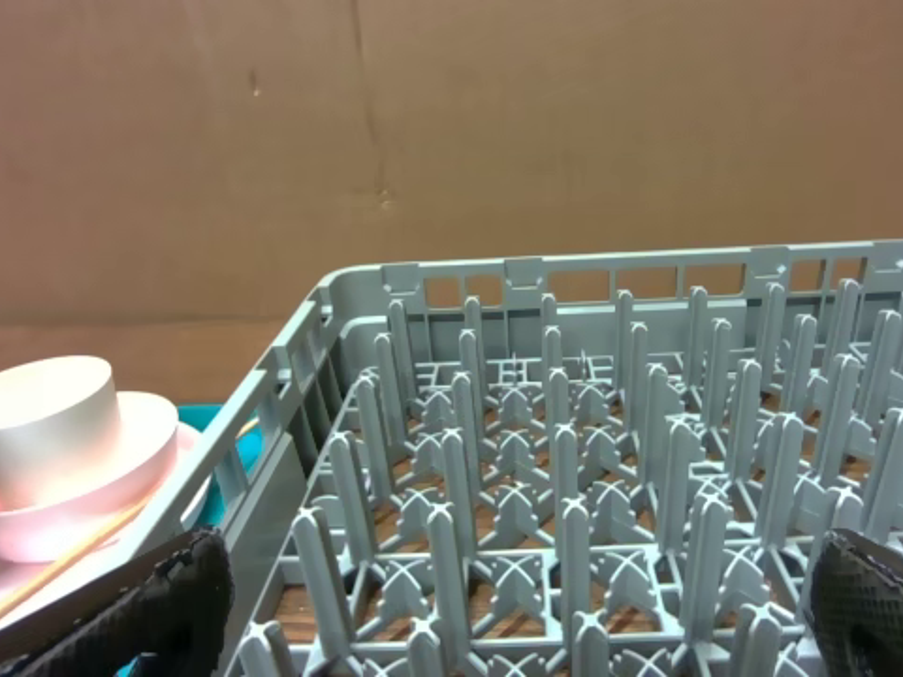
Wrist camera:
(1) With respect to the gripper, is the white cup near (29, 422) located on the left or on the right?
Solution: Should be left.
(2) How much does the wrist need to advance for the fingertips to be even with the white cup near (29, 422)? In metres, please.
Solution: 0.184 meters ahead.
